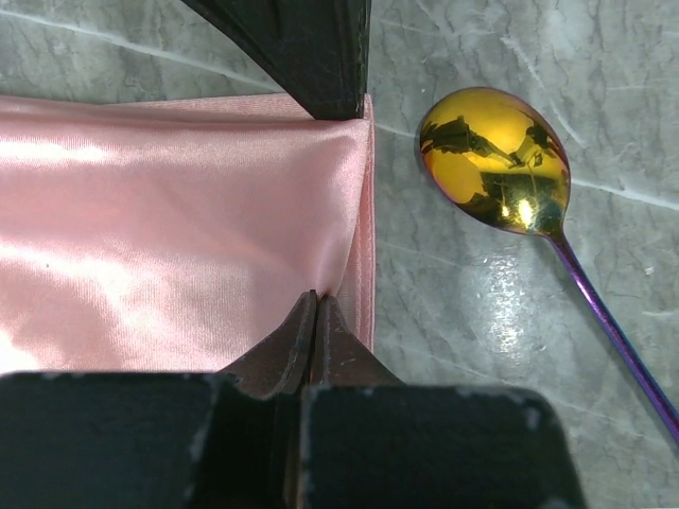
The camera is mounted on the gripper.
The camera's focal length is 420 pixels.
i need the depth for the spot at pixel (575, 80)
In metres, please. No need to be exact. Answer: 0.14 metres
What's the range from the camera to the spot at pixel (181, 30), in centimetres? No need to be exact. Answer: 15 centimetres
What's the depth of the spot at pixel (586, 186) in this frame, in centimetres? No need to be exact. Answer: 14 centimetres
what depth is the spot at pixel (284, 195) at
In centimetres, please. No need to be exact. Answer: 15 centimetres
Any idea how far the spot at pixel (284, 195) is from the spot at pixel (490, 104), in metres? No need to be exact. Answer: 0.07 metres
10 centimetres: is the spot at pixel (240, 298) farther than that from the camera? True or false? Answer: true
